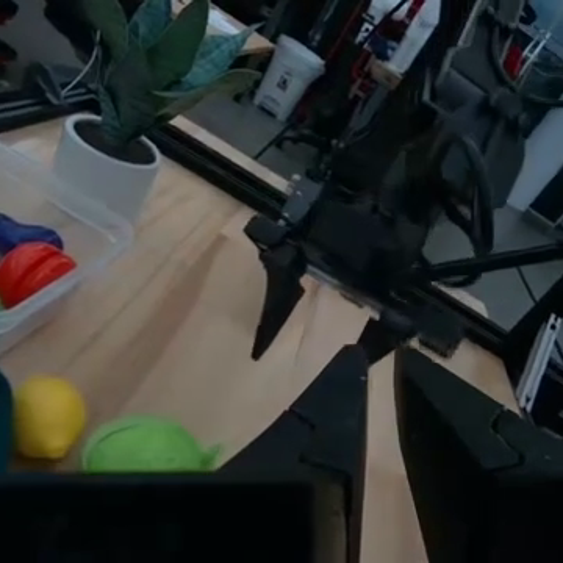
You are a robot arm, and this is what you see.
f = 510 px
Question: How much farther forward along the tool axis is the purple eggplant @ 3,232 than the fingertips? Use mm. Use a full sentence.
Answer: Measured along the approach axis, the fingertips are short of the purple eggplant @ 3,232 by 290 millimeters.

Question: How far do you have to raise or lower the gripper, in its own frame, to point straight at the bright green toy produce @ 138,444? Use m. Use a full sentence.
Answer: The up/down move of the end effector in its own frame that lines it up with the bright green toy produce @ 138,444 is 0.133 meters down.

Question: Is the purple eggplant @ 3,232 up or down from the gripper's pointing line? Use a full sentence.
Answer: To aim directly at the purple eggplant @ 3,232, the end effector must shift, in its own frame, down.

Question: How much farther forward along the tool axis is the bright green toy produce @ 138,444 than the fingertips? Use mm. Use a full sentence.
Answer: Measured along the approach axis, the fingertips are short of the bright green toy produce @ 138,444 by 149 millimeters.

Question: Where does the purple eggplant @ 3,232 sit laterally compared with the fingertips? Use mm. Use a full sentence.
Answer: The side-to-side move that centers the gripper on the purple eggplant @ 3,232 is 273 millimeters to the left.

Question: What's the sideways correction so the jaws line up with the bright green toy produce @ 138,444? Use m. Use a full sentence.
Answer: Measured sideways from the fingers, the position of the bright green toy produce @ 138,444 is 0.126 meters to the left.

